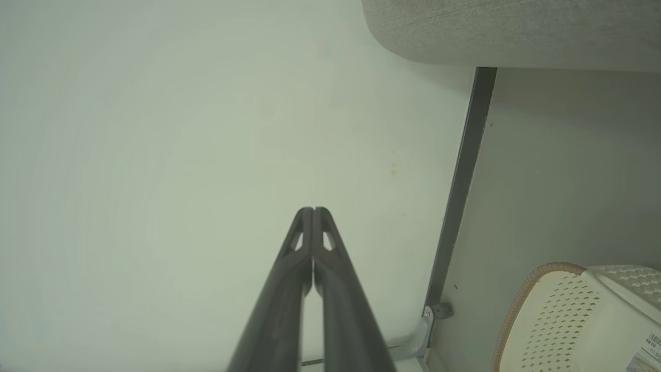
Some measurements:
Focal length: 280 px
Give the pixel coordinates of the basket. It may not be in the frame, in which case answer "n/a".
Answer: (575, 326)
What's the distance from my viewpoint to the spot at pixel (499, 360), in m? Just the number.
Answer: 0.443
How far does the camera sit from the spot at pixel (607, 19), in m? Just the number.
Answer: 0.146
